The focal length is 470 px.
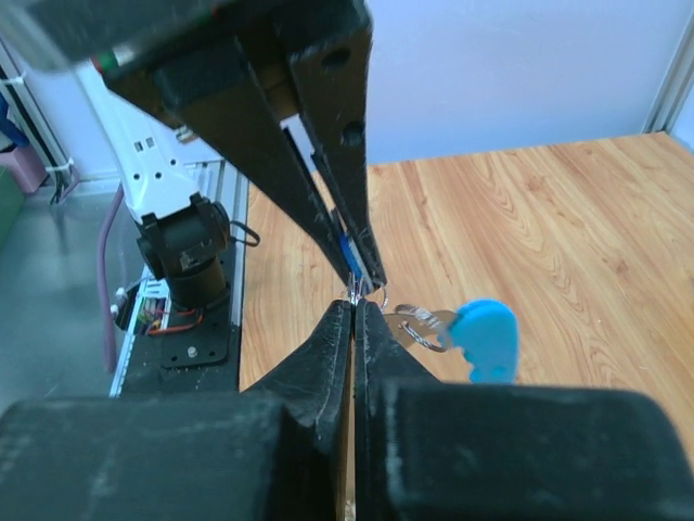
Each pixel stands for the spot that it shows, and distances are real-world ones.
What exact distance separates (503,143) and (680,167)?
27.1 cm

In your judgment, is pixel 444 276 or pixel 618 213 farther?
pixel 618 213

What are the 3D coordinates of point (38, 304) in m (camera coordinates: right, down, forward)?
(-0.379, 0.054, 0.572)

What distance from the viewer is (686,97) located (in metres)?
0.763

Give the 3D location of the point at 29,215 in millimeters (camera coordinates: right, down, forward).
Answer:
(-481, -68, 706)

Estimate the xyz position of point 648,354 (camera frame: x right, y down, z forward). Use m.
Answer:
(0.314, 0.097, 0.475)

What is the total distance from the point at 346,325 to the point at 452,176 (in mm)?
642

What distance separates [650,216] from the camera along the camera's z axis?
2.063ft

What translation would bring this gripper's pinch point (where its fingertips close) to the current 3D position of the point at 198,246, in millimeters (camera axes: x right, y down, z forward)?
(-143, -31, 313)

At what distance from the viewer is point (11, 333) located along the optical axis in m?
0.543

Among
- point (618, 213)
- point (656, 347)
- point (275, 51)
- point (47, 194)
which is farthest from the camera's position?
point (47, 194)

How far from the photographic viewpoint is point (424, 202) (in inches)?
26.82

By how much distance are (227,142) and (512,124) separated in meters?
0.769

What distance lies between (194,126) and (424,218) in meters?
0.564

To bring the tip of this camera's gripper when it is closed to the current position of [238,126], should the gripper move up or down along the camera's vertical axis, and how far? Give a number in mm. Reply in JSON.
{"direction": "up", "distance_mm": 51}

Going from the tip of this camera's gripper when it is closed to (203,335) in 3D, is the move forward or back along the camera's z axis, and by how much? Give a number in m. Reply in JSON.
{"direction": "forward", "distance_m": 0.369}

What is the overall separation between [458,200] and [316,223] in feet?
1.811

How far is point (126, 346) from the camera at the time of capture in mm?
519

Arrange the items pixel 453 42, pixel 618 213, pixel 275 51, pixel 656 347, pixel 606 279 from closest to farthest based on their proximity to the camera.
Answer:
pixel 275 51 → pixel 656 347 → pixel 606 279 → pixel 618 213 → pixel 453 42

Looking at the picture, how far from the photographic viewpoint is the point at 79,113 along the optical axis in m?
0.702

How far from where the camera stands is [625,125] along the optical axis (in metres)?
0.819

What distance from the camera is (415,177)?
72.5 cm

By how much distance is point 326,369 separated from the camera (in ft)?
0.296

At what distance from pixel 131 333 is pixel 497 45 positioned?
0.650 m

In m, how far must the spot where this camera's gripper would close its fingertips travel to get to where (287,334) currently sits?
0.385

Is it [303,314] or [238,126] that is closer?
[238,126]

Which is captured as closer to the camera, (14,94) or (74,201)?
(14,94)
